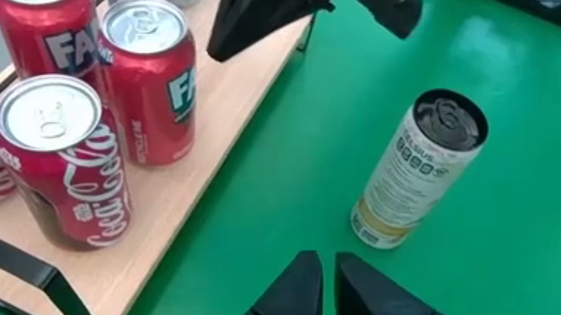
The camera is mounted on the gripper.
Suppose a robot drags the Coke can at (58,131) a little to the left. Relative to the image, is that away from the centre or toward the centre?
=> away from the centre
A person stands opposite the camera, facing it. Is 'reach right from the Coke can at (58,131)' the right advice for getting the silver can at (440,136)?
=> no
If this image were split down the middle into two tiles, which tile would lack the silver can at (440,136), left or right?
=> left
